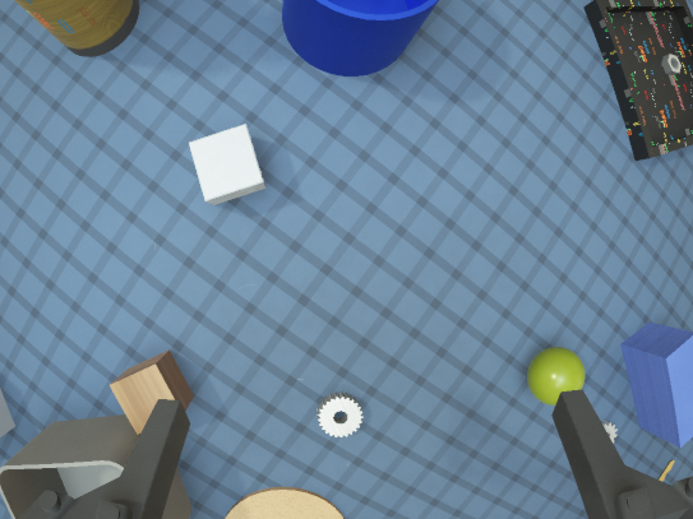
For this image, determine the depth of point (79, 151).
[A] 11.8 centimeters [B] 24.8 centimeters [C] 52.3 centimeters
B
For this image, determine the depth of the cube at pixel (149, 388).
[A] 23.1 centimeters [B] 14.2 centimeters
A
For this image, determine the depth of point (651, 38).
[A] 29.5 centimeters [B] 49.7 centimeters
A
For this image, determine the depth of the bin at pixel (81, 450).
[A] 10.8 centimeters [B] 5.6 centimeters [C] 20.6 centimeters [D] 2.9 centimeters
C
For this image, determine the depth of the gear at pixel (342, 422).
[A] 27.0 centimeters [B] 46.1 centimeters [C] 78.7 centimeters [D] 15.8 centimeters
A
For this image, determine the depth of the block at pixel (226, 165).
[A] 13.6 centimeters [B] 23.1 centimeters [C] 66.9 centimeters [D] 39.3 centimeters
B
